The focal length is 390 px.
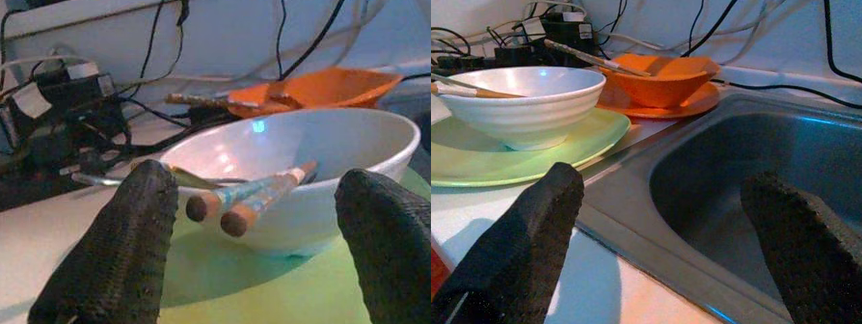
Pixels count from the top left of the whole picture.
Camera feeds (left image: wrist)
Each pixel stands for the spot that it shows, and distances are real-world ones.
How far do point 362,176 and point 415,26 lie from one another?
563 mm

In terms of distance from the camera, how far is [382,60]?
585 mm

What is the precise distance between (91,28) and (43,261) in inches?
19.00

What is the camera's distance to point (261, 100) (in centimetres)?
50.3

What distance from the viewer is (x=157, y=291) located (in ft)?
0.262

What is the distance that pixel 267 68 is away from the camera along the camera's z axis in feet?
2.020

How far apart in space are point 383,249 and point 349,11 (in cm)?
56.5

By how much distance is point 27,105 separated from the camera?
23.40 inches

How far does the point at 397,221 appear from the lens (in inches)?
2.88

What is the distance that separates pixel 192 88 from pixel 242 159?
38.3 centimetres

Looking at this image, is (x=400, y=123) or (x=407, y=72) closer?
(x=400, y=123)

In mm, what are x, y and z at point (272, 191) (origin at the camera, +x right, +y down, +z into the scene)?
(20, 10, 136)

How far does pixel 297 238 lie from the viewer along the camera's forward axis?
21.6 cm

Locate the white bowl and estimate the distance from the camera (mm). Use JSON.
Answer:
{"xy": [337, 156], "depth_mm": 275}

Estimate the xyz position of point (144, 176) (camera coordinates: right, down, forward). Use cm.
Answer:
(-1.7, 0.3, 9.3)

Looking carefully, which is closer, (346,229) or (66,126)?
(346,229)

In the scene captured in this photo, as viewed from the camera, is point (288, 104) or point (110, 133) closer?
point (288, 104)

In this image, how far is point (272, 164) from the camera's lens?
301 mm
